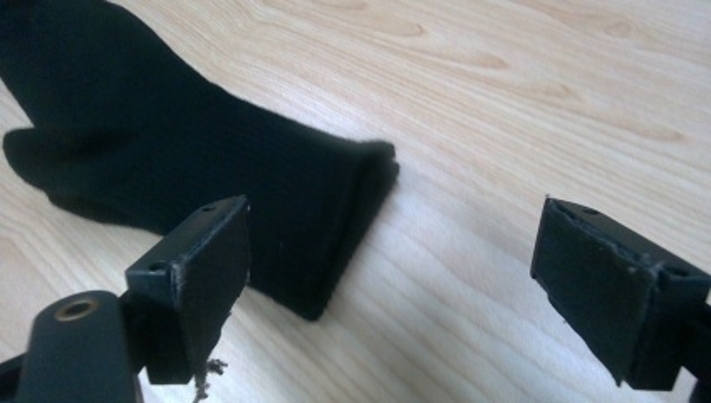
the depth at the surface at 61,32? 205 mm
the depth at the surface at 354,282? 141 mm
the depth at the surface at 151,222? 142 mm
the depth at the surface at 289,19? 220 mm
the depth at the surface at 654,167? 157 mm
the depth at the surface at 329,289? 137 mm
